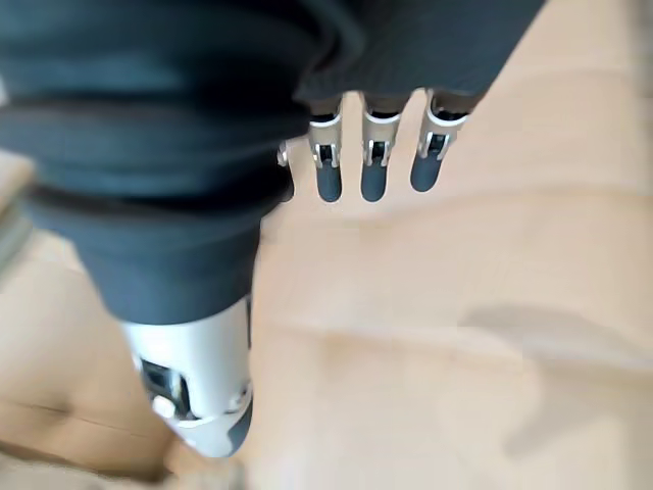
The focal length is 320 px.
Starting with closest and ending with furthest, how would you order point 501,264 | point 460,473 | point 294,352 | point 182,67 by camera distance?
point 182,67 → point 460,473 → point 501,264 → point 294,352

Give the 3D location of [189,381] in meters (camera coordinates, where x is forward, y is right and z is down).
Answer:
(0.070, -0.027, 0.026)

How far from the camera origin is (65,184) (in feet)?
0.149

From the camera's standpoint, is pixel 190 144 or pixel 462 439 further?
pixel 462 439

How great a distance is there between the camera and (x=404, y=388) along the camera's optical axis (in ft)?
1.005

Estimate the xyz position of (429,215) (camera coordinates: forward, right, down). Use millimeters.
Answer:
(387, 141, -57)

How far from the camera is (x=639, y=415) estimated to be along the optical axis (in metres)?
0.203

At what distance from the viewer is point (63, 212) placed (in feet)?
0.151

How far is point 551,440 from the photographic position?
220 mm

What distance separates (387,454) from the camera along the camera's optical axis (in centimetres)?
28.8

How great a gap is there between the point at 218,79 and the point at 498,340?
0.989ft

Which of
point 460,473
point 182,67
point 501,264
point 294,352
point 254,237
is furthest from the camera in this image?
point 294,352

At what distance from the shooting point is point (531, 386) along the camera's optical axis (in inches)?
9.58

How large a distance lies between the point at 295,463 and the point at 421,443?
0.486 feet

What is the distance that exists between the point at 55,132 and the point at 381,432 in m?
0.329

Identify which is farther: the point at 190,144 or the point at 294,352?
the point at 294,352

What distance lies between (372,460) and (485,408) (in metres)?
0.111

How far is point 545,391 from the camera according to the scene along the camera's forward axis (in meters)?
0.236

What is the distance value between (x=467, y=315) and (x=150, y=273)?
30.6cm

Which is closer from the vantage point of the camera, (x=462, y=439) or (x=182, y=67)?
(x=182, y=67)

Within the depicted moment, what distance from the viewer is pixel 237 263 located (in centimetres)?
5.9

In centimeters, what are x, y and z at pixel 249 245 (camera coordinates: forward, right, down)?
(6.2, -1.2, -0.3)

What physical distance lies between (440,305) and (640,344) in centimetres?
14.4
